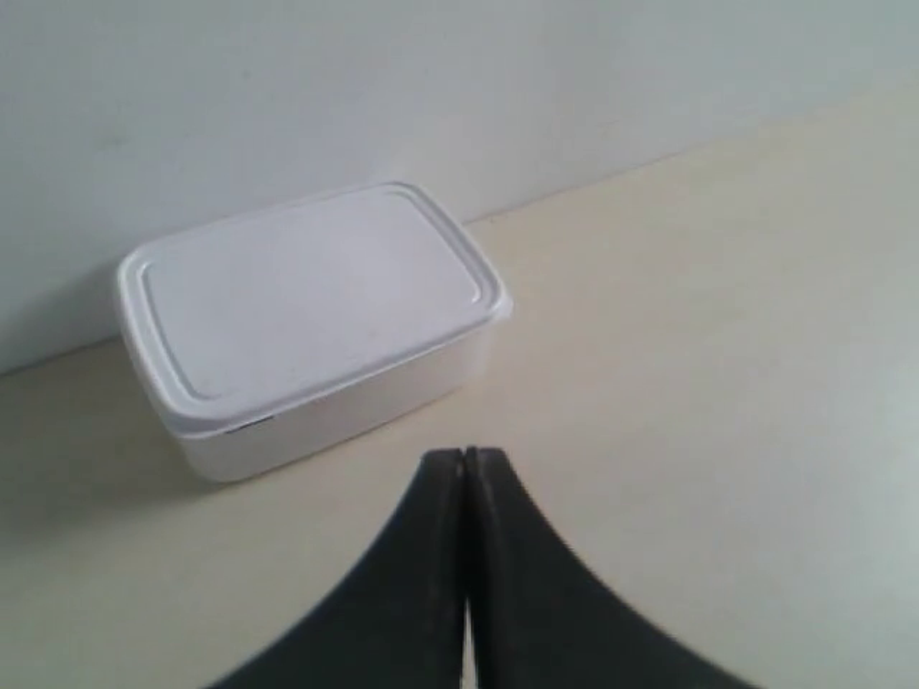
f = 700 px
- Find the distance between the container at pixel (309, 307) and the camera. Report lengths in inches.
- 14.3 inches
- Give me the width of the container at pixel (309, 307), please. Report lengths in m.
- 0.189 metres
